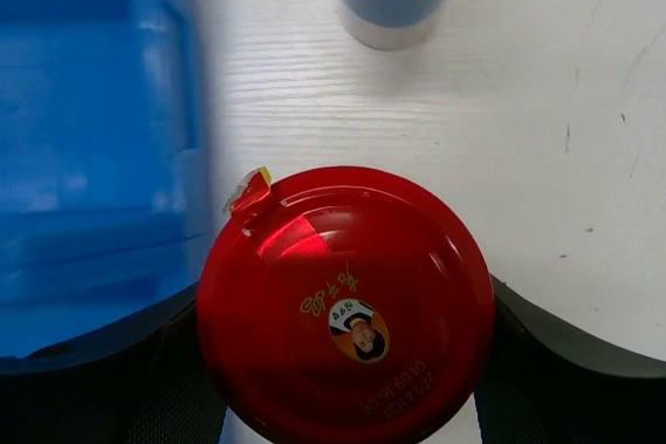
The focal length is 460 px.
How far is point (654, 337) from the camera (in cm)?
27.9
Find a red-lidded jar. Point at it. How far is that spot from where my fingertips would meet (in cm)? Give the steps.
Where the fingertips would meet: at (355, 268), depth ≈ 14.9 cm
Red-lidded jar: at (347, 298), depth ≈ 10.0 cm
Ahead = object depth - fingertip depth = 10.0 - 14.9 = -4.9 cm
Right of the fingertips ≈ 0.0 cm
Down from the fingertips ≈ 0.1 cm
Total distance = √(ahead² + right² + down²) = √((-4.9)² + 0.0² + 0.1²) = 4.9 cm
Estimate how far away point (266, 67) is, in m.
0.26
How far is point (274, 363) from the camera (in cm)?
9.9
